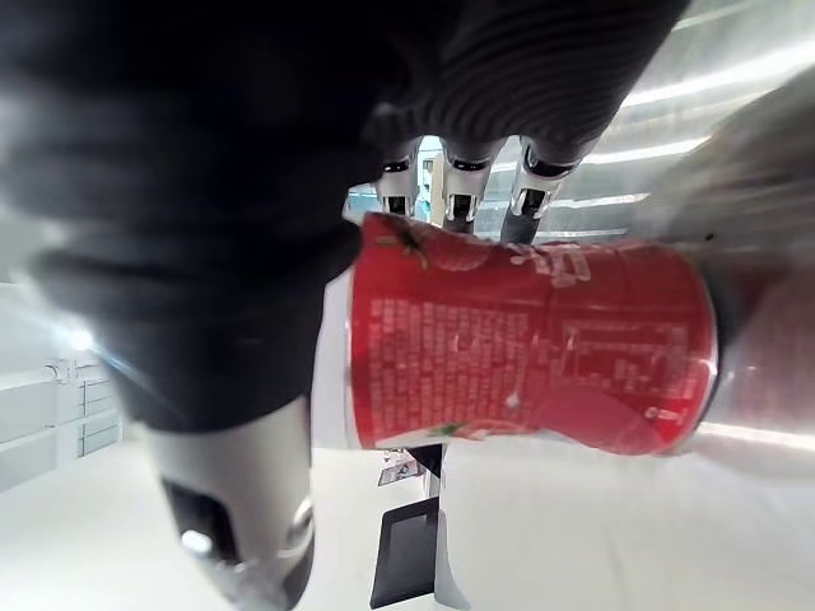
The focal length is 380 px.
Query: How long would the red can at x=481, y=337 be if I held it up to a ruler? No need to be exact.
Result: 3 inches
Query: The red can at x=481, y=337 width? No need to be exact.
Result: 2 inches
